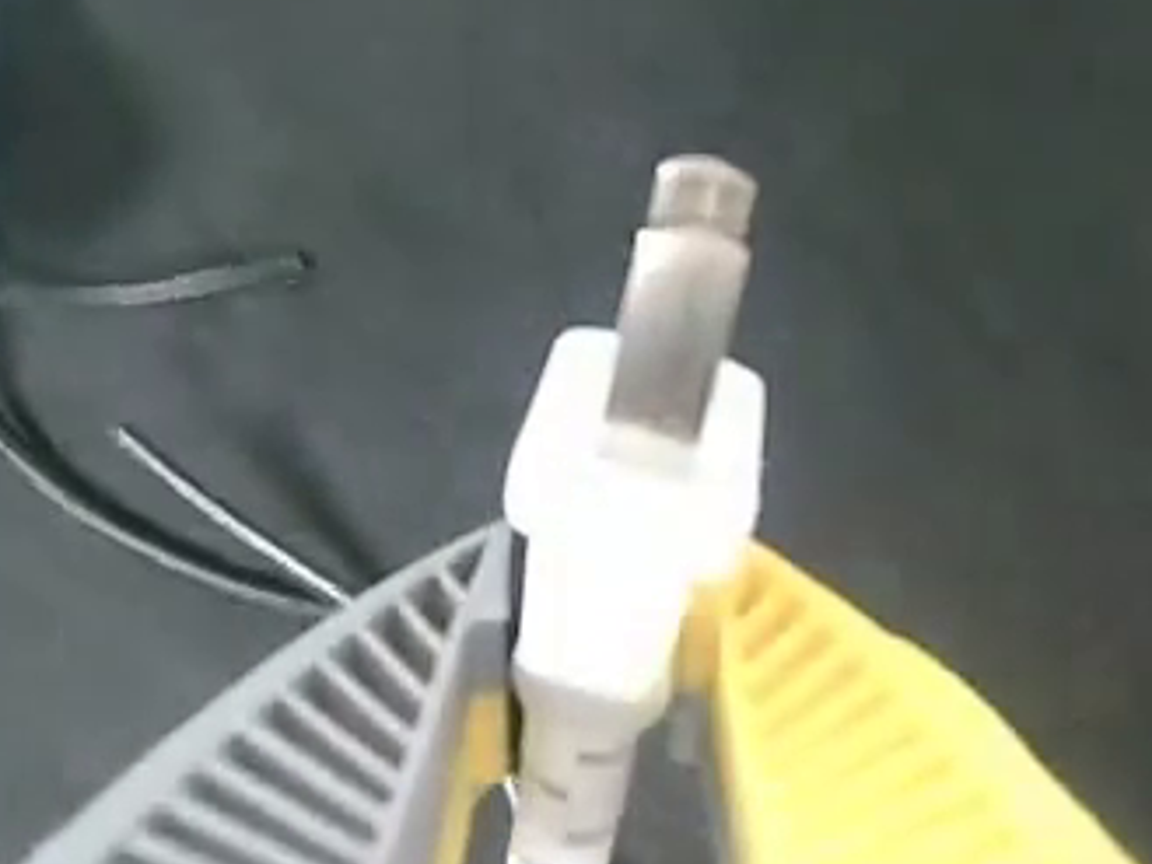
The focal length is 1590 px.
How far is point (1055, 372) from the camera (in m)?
0.288
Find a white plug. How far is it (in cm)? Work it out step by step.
Location: (635, 456)
Opposite edges: (510, 489), (729, 573)
Apparent size = sqrt((729 - 510)^2 + (573 - 489)^2) = 235 px
True size: about 1.8 cm
Distance = focal length * true size / apparent size = 1590 * 1.8 / 235 = 12.2 cm
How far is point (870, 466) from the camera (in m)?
0.293
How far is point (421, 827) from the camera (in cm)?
10.0
